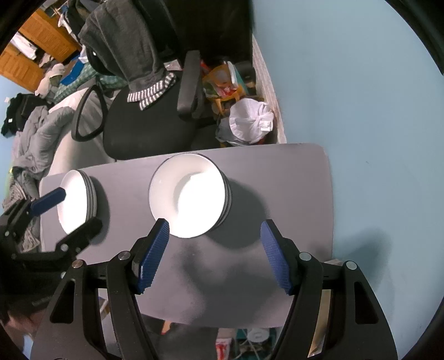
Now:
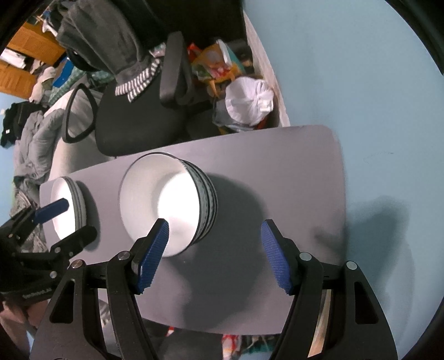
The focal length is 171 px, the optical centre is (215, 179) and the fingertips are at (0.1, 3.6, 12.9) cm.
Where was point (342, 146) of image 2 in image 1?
[331, 164]
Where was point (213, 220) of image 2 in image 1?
[222, 220]
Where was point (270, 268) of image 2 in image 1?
[270, 269]
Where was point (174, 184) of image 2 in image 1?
[195, 184]
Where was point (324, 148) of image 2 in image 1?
[317, 163]
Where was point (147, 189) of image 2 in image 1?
[171, 186]
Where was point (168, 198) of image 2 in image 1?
[187, 196]
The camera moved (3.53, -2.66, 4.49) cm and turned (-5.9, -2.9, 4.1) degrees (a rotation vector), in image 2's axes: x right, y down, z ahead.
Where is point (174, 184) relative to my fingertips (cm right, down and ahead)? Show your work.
Same point in image 1: (195, 184)
Lens distortion: small
Corrected for the turn = (195, 184) rotated by (5.9, 2.9, -4.1) degrees = (203, 168)
Shift in x = 203 - 174 = 29 px
Pixels from centre = 203 - 215 = -12 px
Depth = (focal length * move right - pixels from centre * move ahead) / shift = (171 * 3.53 - (-12) * 4.49) / 29 = (603.63 - (-53.88)) / 29 = 657.51 / 29 = 22.7 cm
Right of the camera = (x - centre x) * depth / focal length = (174 - 215) * 22.7 / 171 = -5.4 cm
Down from the camera = (y - centre y) * depth / focal length = (184 - 179) * 22.7 / 171 = 0.7 cm
From the fingertips = (right, down, depth) - fingertips = (-5.4, 0.7, 22.7) - (0.1, 3.6, 12.9) = (-5.5, -2.9, 9.8) cm
Between the fingers? no
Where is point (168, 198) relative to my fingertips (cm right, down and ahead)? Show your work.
Same point in image 1: (187, 196)
Lens distortion: small
Corrected for the turn = (187, 196) rotated by (5.9, 2.9, -4.1) degrees = (197, 180)
Shift in x = 197 - 168 = 29 px
Pixels from centre = 197 - 215 = -18 px
Depth = (focal length * move right - pixels from centre * move ahead) / shift = (171 * 3.53 - (-18) * 4.49) / 29 = (603.63 - (-80.82)) / 29 = 684.45 / 29 = 23.6 cm
Right of the camera = (x - centre x) * depth / focal length = (168 - 215) * 23.6 / 171 = -6.5 cm
Down from the camera = (y - centre y) * depth / focal length = (198 - 179) * 23.6 / 171 = 2.6 cm
From the fingertips = (right, down, depth) - fingertips = (-6.5, 2.6, 23.6) - (0.1, 3.6, 12.9) = (-6.6, -1.0, 10.7) cm
Between the fingers? no
